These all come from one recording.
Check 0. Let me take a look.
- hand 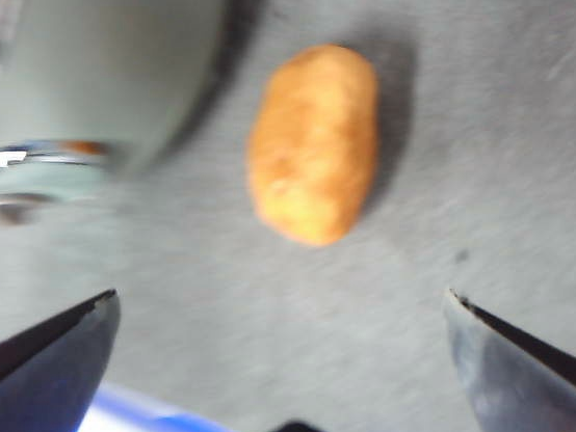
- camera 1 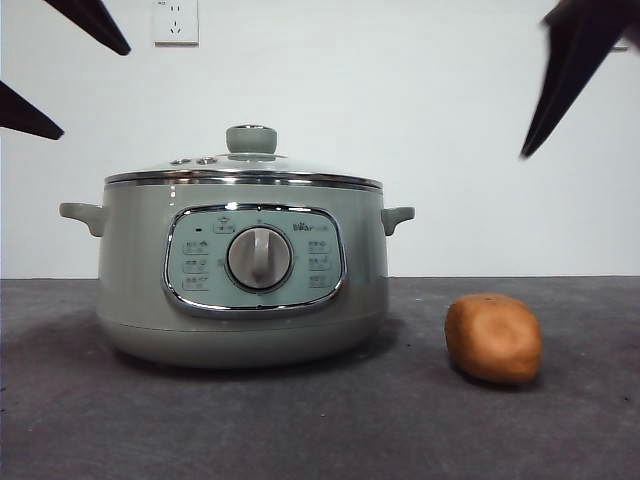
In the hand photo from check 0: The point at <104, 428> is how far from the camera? 8.7 cm
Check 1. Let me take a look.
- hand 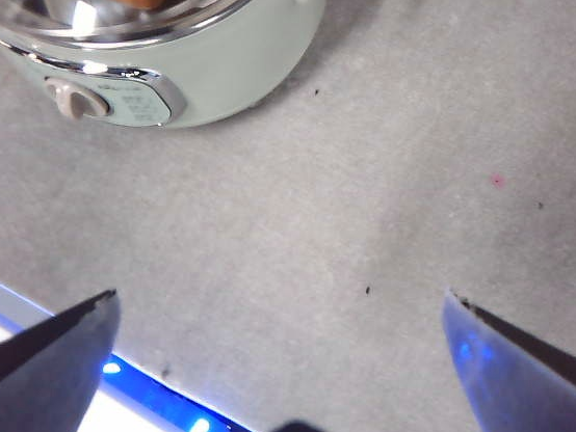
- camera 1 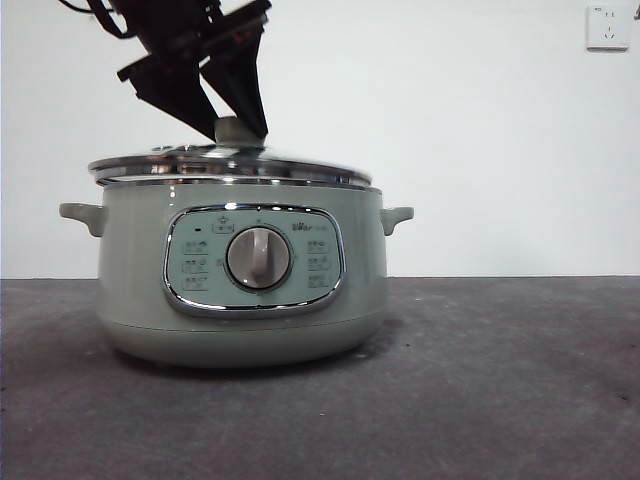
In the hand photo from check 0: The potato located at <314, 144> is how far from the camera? 21.1 cm
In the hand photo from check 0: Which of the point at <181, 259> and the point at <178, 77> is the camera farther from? The point at <181, 259>
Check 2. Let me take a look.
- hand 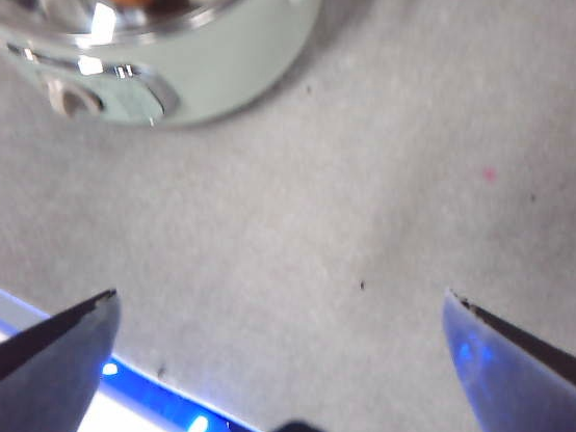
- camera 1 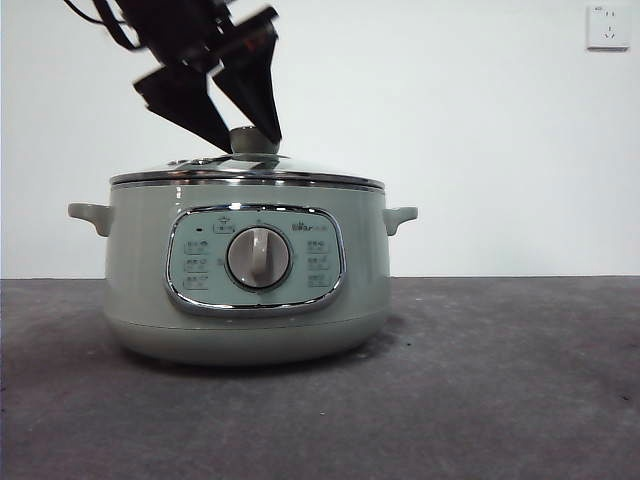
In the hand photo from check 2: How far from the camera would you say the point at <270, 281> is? 36.6 cm
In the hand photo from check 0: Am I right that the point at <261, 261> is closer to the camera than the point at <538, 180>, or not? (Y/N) N
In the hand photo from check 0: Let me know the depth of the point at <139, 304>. 34.6 cm
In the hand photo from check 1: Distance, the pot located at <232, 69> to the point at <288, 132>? 9.6 cm
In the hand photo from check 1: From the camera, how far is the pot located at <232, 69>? 30.2 cm
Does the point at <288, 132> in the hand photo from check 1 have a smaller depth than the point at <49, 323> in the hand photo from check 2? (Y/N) N
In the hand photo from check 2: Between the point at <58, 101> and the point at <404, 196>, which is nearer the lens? The point at <58, 101>
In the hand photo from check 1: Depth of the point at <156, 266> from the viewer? 37.2 cm
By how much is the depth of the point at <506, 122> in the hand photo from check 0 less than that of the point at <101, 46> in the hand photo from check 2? 4.1 cm
